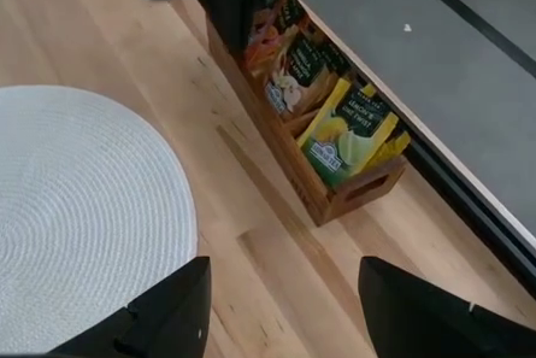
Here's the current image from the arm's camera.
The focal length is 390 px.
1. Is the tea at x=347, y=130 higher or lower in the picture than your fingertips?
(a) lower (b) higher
b
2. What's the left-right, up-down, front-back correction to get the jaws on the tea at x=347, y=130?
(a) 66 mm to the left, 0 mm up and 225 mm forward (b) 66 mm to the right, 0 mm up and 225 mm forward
b
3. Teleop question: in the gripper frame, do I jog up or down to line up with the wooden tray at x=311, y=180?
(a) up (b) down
b
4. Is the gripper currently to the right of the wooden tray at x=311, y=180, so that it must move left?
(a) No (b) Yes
a
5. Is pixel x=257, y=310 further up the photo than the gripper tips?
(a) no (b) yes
a
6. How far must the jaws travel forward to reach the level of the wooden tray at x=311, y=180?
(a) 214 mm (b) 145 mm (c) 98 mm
a
